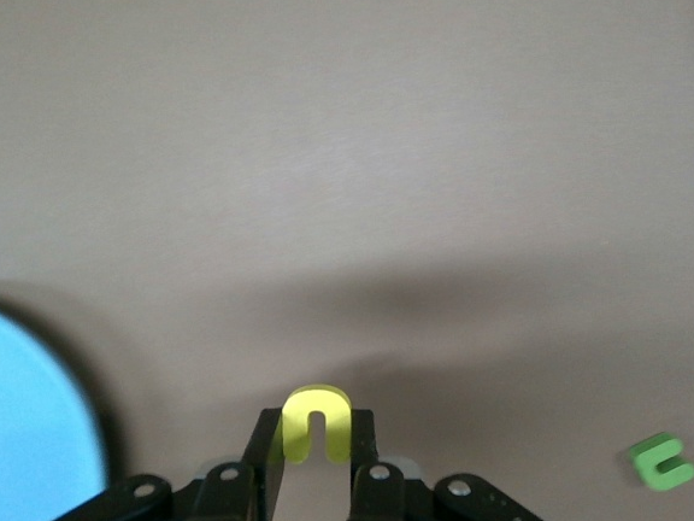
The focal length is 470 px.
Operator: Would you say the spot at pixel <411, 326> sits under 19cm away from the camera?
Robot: No.
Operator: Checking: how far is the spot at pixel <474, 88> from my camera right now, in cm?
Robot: ~23.2cm.
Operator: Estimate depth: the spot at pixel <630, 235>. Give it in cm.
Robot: ~23.3cm.
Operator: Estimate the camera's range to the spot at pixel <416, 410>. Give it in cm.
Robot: ~24.5cm.
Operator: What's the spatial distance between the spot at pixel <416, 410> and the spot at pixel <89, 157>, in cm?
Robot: ~21.9cm.
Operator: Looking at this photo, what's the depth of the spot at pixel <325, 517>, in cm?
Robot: ~25.2cm.
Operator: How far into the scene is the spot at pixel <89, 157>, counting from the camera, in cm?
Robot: ~24.6cm.
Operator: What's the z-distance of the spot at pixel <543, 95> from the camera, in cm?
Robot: ~23.0cm.
